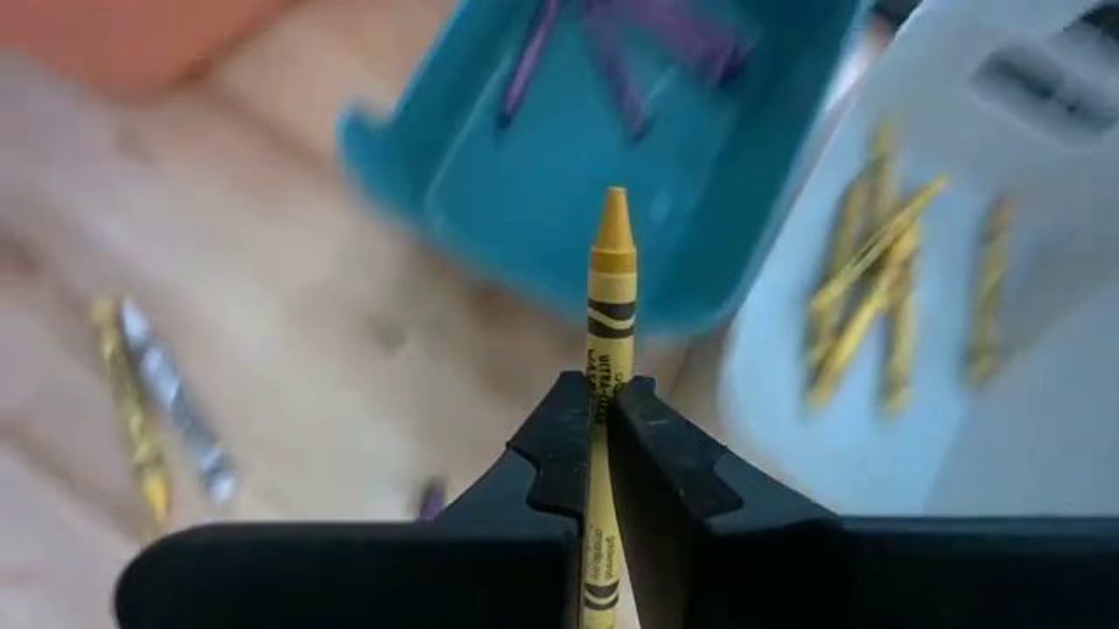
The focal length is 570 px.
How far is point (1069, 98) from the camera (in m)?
0.225
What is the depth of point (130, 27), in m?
0.213
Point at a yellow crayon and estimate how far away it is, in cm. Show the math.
Position in the image: (149, 465)
Edges: (100, 300), (166, 523)
Size in the image = √((166 − 100)² + (523 − 300)²) = 233 px
Physical size ≈ 9.9 cm
Depth = focal length × physical size / size in the image = 570 × 9.9 / 233 = 24.2 cm
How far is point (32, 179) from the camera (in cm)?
24.8
